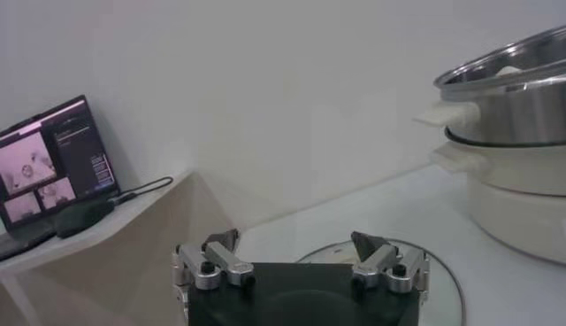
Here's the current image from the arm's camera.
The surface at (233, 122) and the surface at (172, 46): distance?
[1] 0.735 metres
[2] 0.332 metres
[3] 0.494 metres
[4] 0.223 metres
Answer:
4
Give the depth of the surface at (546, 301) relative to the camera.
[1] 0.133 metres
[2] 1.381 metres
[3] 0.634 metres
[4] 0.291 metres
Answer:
4
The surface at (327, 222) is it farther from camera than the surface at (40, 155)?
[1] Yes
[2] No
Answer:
2
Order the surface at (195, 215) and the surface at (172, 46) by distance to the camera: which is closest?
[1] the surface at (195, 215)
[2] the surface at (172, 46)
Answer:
2
